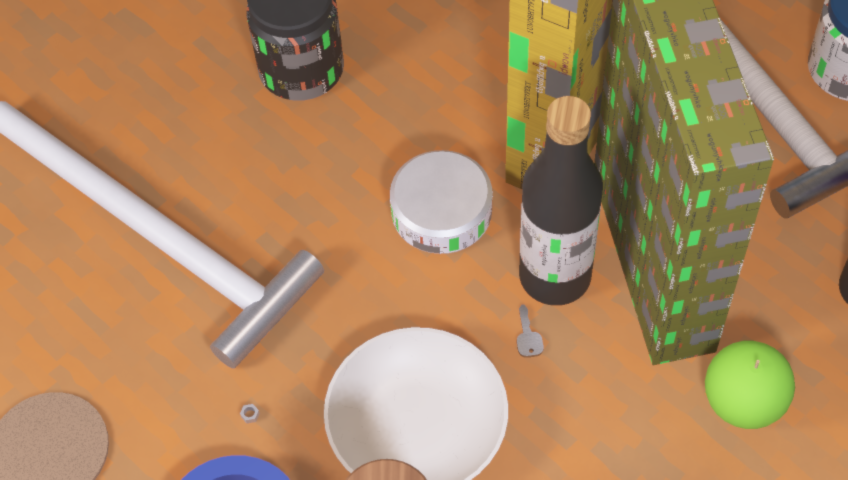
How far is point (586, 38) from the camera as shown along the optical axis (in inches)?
45.25

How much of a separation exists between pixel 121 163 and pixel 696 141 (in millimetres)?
560

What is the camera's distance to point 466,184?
4.226ft

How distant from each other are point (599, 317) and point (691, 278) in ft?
0.51

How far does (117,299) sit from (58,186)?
127 mm

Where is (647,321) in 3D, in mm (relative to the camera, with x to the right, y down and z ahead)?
(176, 64, 1224)

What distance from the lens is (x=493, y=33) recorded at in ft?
4.62

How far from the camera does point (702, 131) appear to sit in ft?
3.31

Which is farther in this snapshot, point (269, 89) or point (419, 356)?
point (269, 89)

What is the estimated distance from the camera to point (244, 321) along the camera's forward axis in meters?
1.24

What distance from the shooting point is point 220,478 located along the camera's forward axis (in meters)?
1.18

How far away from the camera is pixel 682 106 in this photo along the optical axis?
3.338ft

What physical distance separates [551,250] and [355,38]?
33.2 centimetres

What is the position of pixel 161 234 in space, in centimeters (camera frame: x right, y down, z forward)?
(-21.7, -0.5, 128.6)

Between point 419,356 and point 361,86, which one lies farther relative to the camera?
point 361,86

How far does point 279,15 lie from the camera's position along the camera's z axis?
1294 millimetres

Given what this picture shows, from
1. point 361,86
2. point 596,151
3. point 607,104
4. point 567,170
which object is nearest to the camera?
point 567,170
